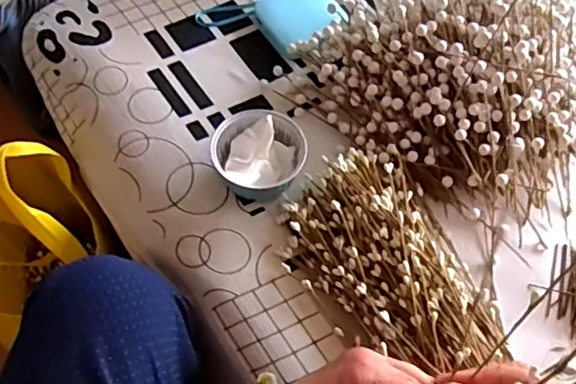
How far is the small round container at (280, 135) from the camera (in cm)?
51.2
